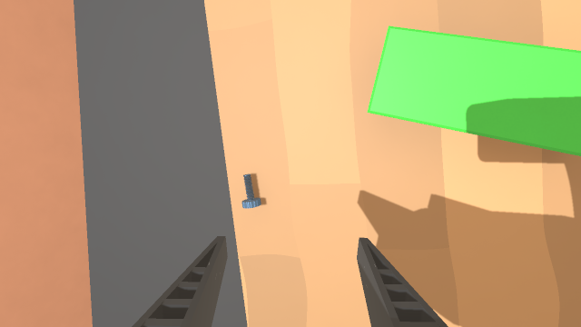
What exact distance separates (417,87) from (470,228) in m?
0.106

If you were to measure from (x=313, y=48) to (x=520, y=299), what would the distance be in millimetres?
212

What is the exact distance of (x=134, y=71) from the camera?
26.7 cm

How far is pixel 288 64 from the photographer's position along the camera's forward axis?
22.5 centimetres

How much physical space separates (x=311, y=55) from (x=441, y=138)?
0.103 meters

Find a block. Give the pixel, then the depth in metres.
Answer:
(481, 87), 0.150 metres

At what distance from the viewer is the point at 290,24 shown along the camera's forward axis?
0.221 m

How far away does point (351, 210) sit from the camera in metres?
0.226

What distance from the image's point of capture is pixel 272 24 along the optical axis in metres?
0.225

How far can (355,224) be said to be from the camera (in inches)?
8.90

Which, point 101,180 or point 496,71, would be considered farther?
point 101,180

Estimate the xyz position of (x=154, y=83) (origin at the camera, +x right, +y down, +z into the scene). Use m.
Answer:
(-0.113, -0.067, 0.263)

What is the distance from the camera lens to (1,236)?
40.4 centimetres

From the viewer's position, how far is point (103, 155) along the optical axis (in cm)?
29.1

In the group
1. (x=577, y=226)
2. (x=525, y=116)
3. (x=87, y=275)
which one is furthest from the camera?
(x=87, y=275)

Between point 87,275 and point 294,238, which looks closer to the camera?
point 294,238

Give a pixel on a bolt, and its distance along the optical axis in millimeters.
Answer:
(251,194), 238 millimeters

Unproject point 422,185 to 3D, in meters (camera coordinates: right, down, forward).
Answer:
(0.088, 0.015, 0.209)

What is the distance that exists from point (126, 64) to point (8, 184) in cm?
28.6
